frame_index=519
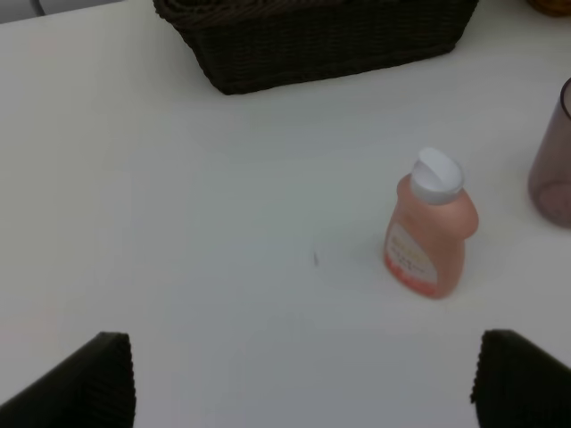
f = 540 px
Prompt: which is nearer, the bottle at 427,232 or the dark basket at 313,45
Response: bottle

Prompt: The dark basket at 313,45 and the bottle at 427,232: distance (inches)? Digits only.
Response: 8.7

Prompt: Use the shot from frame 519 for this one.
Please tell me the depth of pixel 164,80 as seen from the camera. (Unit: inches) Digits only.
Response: 20.0

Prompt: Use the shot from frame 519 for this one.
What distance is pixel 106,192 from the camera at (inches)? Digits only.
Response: 17.1

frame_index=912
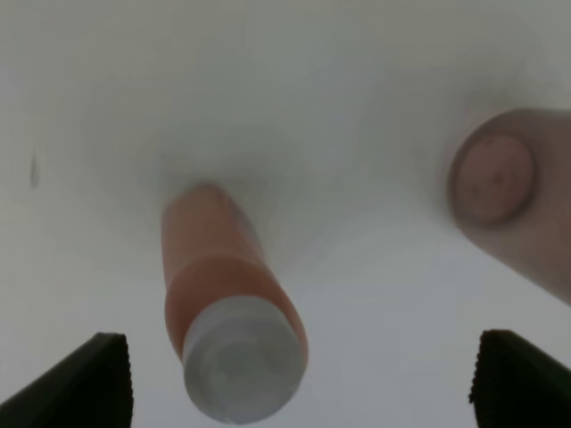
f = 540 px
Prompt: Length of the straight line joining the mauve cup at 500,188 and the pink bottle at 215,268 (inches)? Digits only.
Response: 4.8

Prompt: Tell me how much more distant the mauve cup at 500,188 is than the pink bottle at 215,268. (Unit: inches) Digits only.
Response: 2.7

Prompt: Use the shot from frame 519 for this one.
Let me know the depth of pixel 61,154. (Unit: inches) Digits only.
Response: 18.1

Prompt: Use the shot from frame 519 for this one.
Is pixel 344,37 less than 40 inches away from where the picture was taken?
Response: Yep

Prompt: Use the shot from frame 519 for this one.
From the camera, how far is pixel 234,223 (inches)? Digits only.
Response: 16.3

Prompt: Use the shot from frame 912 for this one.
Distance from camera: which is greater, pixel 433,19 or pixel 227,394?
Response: pixel 433,19

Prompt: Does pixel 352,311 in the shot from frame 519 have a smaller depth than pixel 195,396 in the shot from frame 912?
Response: Nope

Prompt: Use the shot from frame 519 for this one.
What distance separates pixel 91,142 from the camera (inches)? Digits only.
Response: 18.3

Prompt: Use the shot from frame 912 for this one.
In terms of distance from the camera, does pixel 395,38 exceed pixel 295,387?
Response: Yep

